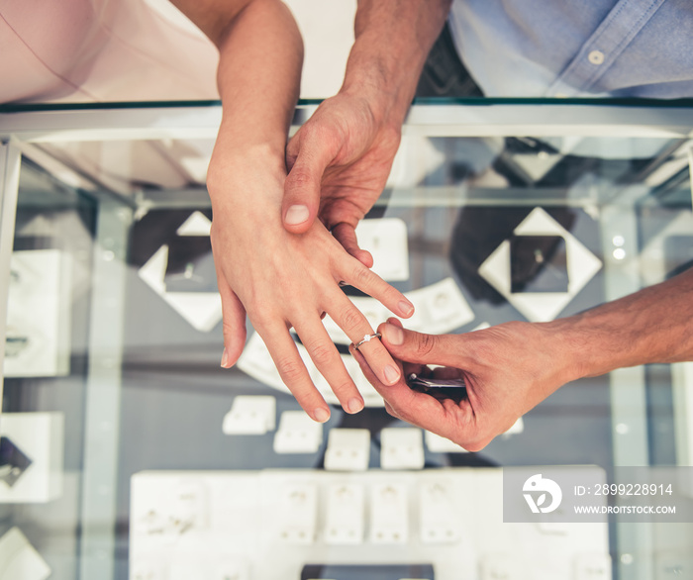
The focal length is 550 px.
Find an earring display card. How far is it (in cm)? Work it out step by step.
Pixel: (528, 270)
Edge pixels: (485, 279), (595, 255)
Apparent size = sqrt((595 - 485)^2 + (279 - 255)^2) = 113 px
Real size: about 10.8 cm
Distance = focal length * real size / apparent size = 550 * 10.8 / 113 = 52.6 cm
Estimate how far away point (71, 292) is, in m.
0.543
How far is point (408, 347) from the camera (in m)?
0.341
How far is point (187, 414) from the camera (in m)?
0.536
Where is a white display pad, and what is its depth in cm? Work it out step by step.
Pixel: (312, 516)
Edge pixels: (130, 520), (605, 535)
Apparent size = sqrt((605 - 130)^2 + (535 - 520)^2) = 475 px
Real size: about 43.7 cm
Distance = focal length * real size / apparent size = 550 * 43.7 / 475 = 50.6 cm
